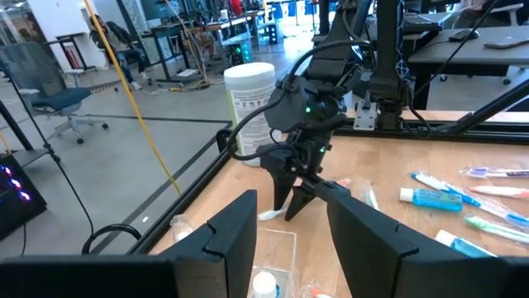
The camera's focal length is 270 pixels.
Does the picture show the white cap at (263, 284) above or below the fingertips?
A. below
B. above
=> A
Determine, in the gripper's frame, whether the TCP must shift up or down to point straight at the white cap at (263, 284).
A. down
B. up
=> A
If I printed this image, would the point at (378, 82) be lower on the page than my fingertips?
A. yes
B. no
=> B
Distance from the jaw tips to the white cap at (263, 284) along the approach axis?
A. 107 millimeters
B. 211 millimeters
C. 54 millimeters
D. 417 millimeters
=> A
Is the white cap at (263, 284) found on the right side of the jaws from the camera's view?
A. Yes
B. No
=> B
